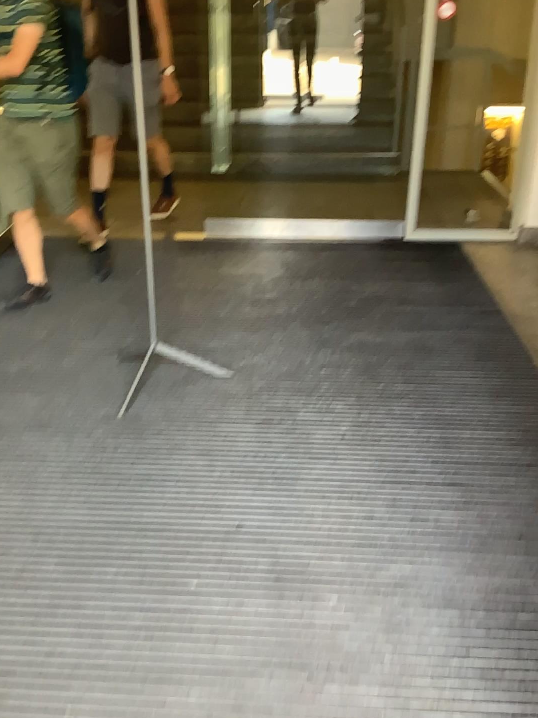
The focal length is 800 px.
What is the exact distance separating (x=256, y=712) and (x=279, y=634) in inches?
9.4

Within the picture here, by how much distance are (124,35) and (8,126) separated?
132cm

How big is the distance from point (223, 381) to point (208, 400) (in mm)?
160

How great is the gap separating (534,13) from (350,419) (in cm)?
291

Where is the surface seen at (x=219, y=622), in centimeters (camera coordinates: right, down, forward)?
(-12, 65, 199)

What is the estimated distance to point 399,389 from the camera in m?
3.12

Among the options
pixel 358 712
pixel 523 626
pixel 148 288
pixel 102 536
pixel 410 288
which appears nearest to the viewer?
pixel 358 712

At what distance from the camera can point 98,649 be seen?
1899 mm

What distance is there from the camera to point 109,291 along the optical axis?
4052mm

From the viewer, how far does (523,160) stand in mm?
4788

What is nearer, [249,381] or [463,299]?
[249,381]

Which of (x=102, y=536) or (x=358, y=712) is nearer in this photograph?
(x=358, y=712)

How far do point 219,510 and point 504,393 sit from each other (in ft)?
4.23

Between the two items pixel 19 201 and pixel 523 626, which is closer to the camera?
pixel 523 626

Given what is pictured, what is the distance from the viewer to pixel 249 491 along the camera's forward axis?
2501 millimetres

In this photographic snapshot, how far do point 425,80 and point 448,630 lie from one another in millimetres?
3536

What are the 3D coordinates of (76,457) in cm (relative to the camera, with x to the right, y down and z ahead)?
(-64, 33, 266)

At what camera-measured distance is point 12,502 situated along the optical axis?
2.43 m

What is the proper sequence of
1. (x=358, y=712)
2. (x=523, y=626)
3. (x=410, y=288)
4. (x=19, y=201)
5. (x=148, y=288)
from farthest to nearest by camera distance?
(x=410, y=288)
(x=19, y=201)
(x=148, y=288)
(x=523, y=626)
(x=358, y=712)

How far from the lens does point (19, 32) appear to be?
3.65 meters

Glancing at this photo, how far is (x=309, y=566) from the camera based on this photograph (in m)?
2.18

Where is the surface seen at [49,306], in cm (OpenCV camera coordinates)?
(-107, -25, 387)

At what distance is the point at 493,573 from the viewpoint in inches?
85.4
